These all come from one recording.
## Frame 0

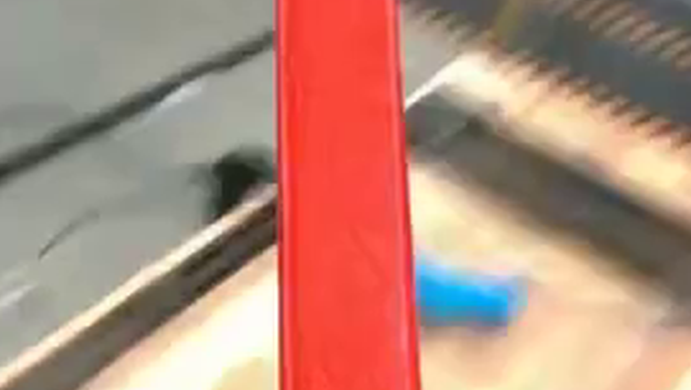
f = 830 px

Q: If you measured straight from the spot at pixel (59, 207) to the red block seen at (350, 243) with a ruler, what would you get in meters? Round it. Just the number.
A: 1.8
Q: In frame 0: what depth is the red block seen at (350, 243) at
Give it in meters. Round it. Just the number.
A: 0.1
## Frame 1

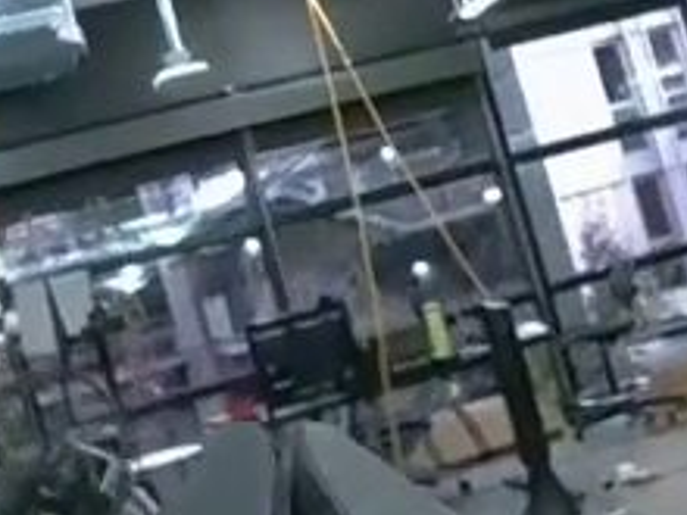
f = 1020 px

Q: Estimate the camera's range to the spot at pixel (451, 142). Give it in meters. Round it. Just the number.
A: 5.1
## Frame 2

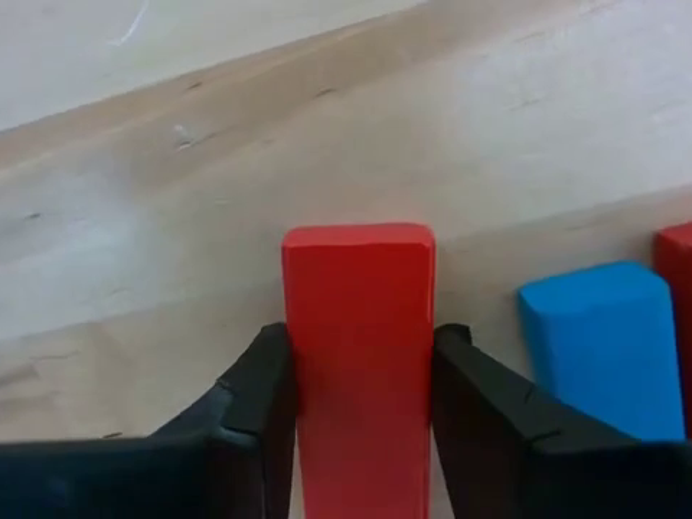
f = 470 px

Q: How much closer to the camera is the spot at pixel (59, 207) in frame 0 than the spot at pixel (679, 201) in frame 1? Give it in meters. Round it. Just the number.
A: 3.6
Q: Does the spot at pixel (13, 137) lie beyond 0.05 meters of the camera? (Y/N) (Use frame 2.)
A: Y
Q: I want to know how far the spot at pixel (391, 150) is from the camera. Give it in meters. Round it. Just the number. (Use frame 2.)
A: 0.1
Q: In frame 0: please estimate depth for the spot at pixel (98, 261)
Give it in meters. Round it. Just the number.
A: 1.7
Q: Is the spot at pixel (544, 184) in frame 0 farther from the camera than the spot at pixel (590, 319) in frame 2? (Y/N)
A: Y
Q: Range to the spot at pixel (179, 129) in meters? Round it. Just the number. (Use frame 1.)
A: 4.7
